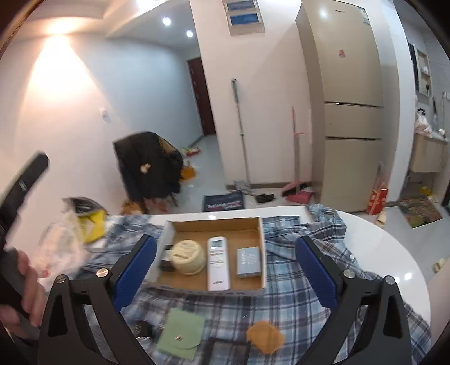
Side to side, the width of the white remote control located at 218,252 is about 42 millimeters.
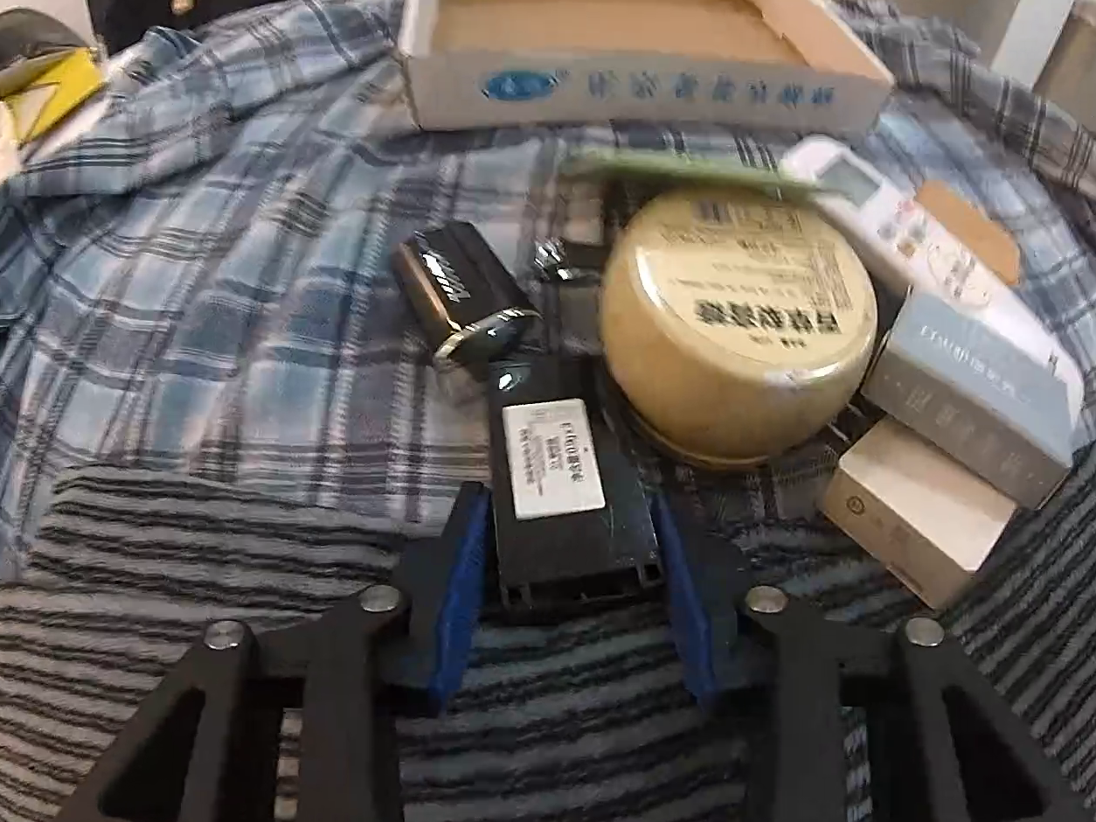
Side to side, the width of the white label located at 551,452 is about 19 millimeters.
